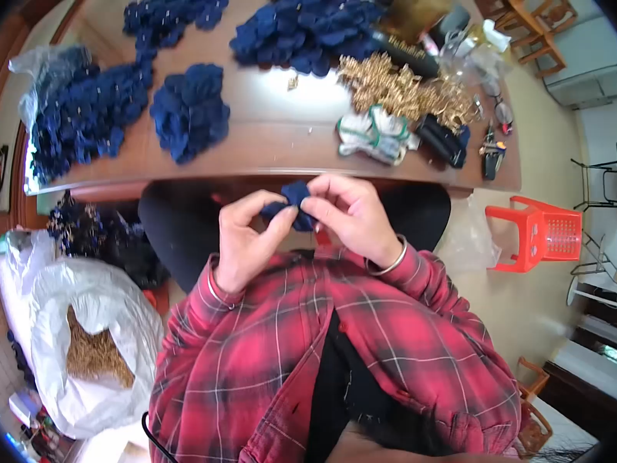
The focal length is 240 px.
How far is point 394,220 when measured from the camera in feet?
1.410

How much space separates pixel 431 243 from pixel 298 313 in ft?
1.225

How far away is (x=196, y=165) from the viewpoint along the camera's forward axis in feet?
1.084

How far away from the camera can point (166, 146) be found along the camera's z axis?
287 mm

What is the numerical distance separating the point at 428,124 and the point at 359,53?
0.555ft

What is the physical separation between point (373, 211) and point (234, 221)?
0.144 metres

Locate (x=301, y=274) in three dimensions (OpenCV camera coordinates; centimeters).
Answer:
(-0.9, 6.0, 32.4)

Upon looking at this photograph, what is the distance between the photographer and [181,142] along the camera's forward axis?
279 mm

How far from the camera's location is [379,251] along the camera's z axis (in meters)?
0.251

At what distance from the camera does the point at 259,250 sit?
0.813 feet

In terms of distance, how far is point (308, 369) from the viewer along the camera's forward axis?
0.159 meters

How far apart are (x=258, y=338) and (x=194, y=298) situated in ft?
0.433

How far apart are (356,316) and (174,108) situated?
0.334 meters

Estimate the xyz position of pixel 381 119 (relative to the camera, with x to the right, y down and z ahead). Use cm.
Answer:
(10.9, -16.4, 31.3)

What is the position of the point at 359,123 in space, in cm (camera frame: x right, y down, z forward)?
(7.7, -16.1, 32.6)

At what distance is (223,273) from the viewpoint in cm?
25.8

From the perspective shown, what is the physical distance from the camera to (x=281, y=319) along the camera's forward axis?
0.221m
